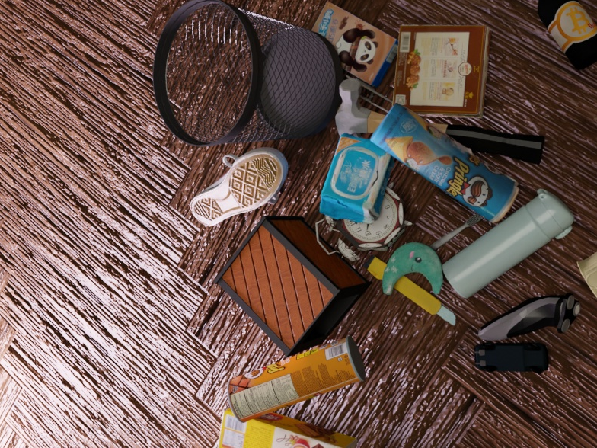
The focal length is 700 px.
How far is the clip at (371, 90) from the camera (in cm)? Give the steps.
Edge pixels: (344, 75), (391, 103)
Physical size parallel to the image plane ~ 9.2 cm
Size in the image = sqrt((391 - 344)**2 + (103 - 75)**2) = 55 px
Distance from the camera = focal length * physical size / size in the image = 700 * 9.2 / 55 = 117.1 cm
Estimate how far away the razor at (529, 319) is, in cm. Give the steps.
Edge pixels: (481, 327), (578, 315)
Physical size parallel to the image plane ~ 14.6 cm
Size in the image = sqrt((578 - 481)**2 + (327 - 315)**2) = 98 px
Distance from the camera = focal length * physical size / size in the image = 700 * 14.6 / 98 = 104.3 cm
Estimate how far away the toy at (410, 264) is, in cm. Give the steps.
Edge pixels: (381, 277), (443, 277)
Physical size parallel to the image plane ~ 9.8 cm
Size in the image = 443 - 381 = 62 px
Distance from the camera = focal length * physical size / size in the image = 700 * 9.8 / 62 = 110.6 cm
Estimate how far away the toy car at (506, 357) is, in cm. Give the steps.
Edge pixels: (474, 357), (548, 357)
Physical size parallel to the image plane ~ 11.3 cm
Size in the image = 548 - 474 = 74 px
Distance from the camera = focal length * physical size / size in the image = 700 * 11.3 / 74 = 106.9 cm
